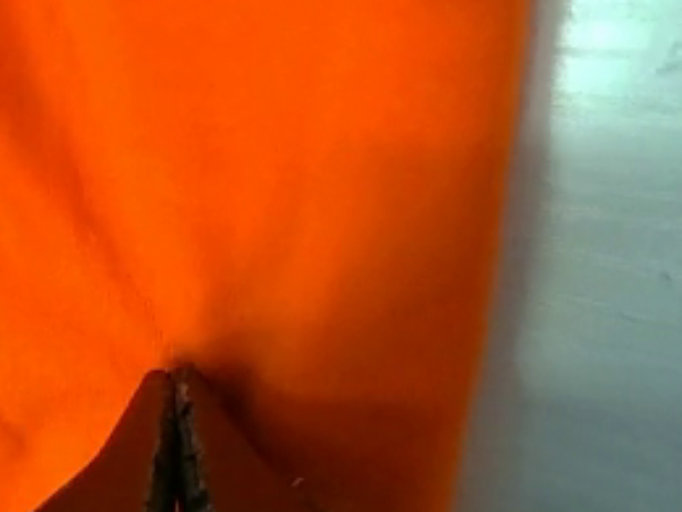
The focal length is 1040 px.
So how far away from us is the spot at column 407, row 295 in this picture?
A. 0.120 metres
B. 0.201 metres
A
If I'm looking through this camera, how far away is the orange cloth located at column 121, row 1?
A. 0.126 metres
B. 0.065 metres
A
Distance between the orange cloth located at column 121, row 1 and the spot at column 198, row 158 please
A. 0.046 metres
B. 0.095 metres
C. 0.022 metres
C
How far does the camera sit from the spot at column 562, row 253?
A. 0.202 metres
B. 0.737 metres
C. 0.386 metres
D. 0.106 metres
D
